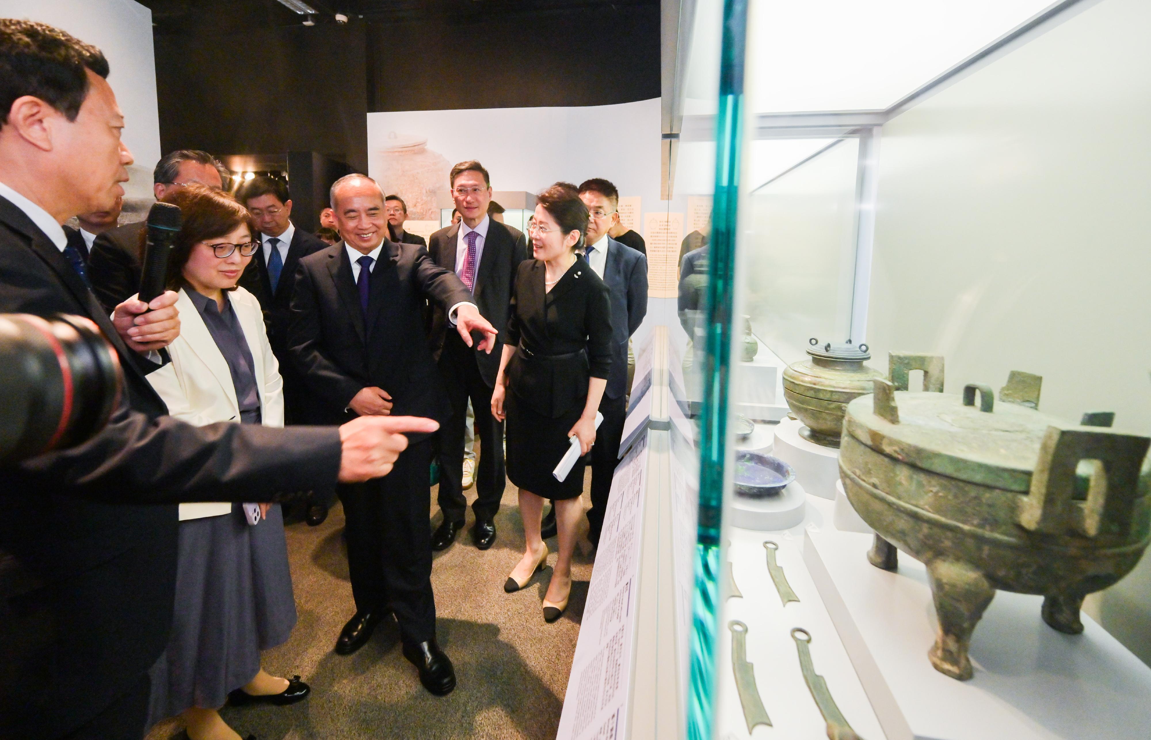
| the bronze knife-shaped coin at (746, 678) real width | 0.1 feet |
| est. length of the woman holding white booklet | 5.2 feet |
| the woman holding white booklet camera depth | 7.5 feet |
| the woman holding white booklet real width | 1.3 feet |
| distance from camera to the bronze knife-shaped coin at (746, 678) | 2.9 feet |
